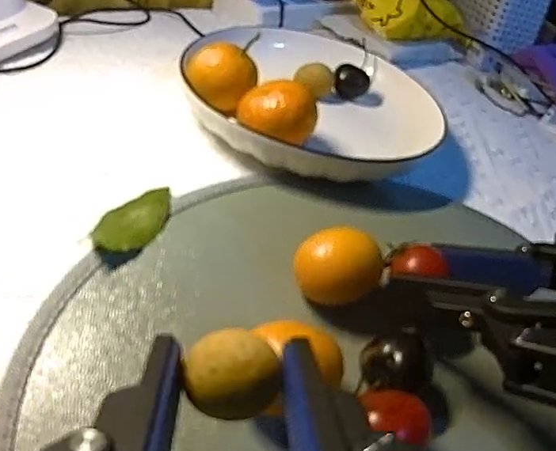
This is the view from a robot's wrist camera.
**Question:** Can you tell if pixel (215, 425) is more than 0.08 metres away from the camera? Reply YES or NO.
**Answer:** YES

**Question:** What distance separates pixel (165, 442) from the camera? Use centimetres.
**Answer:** 8.3 centimetres

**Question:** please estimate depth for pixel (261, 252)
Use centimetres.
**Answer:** 21.8 centimetres

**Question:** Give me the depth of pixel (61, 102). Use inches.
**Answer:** 10.9 inches

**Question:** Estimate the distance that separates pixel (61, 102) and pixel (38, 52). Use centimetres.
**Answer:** 8.2 centimetres

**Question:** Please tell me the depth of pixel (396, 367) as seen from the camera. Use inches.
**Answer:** 6.5 inches

